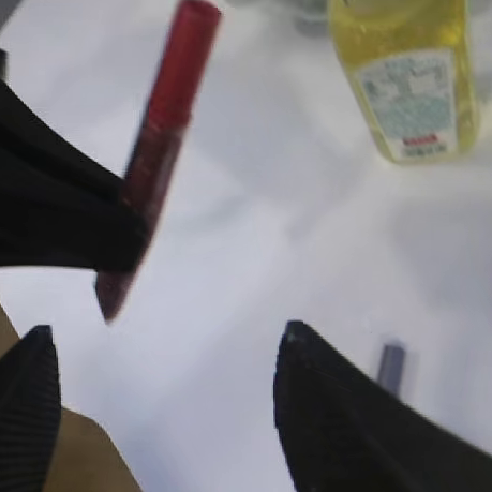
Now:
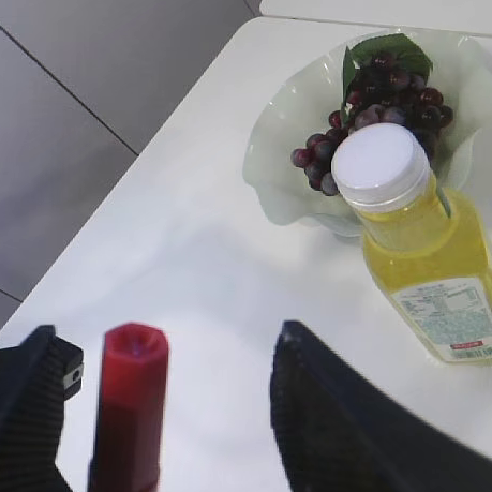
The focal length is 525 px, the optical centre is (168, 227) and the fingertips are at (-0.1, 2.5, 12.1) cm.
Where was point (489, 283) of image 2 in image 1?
[460, 63]
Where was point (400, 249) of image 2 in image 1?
[373, 10]
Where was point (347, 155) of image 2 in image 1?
out of view
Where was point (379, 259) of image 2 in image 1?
[347, 24]
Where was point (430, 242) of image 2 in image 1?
[409, 2]
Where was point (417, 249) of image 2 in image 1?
[393, 10]
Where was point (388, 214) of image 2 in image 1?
out of view
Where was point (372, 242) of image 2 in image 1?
[341, 1]
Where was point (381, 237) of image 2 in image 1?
out of view
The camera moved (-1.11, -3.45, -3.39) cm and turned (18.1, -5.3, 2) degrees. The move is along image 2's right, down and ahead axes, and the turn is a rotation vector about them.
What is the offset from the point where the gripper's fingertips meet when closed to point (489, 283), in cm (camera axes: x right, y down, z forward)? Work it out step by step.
In image 1: (460, 63)
Lens distortion: small
Corrected for the turn = (460, 63) rotated by (-18.1, 5.3, -2) degrees = (507, 219)
Shift in y = 219 − 283 = -64 px
Pixels from centre = 219 − 227 = -8 px
Depth = (focal length × move down − pixels from centre × move ahead) ÷ shift = (525 × (-3.45) − (-8) × (-3.39)) ÷ (-64) = (-1811.25 − 27.12) ÷ (-64) = -1838.37 ÷ (-64) = 28.7 cm
Right of the camera ≈ 17.3 cm
Down from the camera ≈ 3.0 cm
From the fingertips = (right, down, depth) − fingertips = (17.3, 3.0, 28.7) − (-0.1, 2.5, 12.1) = (17.4, 0.5, 16.6) cm
Between the fingers? no
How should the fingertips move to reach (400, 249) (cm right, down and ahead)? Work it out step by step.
In image 1: (373, 10)
Lens distortion: small
Corrected for the turn = (373, 10) rotated by (-18.1, 5.3, -2) degrees = (408, 175)
Shift in y = 175 − 249 = -74 px
Pixels from centre = 175 − 227 = -52 px
Depth = (focal length × move down − pixels from centre × move ahead) ÷ shift = (525 × (-3.45) − (-52) × (-3.39)) ÷ (-74) = (-1811.25 − 176.28) ÷ (-74) = -1987.53 ÷ (-74) = 26.9 cm
Right of the camera = (x − centre x) × depth ÷ focal length = (400 − 168) × 26.9 ÷ 525 = 11.9 cm
Down from the camera = (y − centre y) × depth ÷ focal length = (249 − 227) × 26.9 ÷ 525 = 1.1 cm
From the fingertips = (right, down, depth) − fingertips = (11.9, 1.1, 26.9) − (-0.1, 2.5, 12.1) = (12.0, -1.4, 14.8) cm
Between the fingers? no
